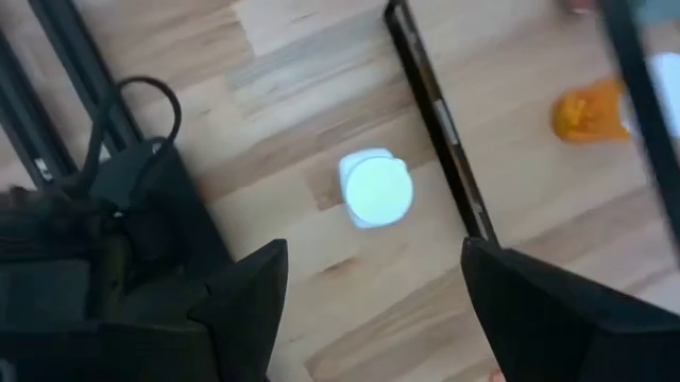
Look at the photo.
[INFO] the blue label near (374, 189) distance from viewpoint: 20 centimetres
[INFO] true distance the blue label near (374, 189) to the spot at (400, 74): 13 centimetres
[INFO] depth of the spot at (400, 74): 28 centimetres
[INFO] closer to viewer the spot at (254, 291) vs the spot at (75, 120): the spot at (254, 291)
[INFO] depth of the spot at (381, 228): 28 centimetres
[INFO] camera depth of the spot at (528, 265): 8 centimetres
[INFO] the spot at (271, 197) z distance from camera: 27 centimetres
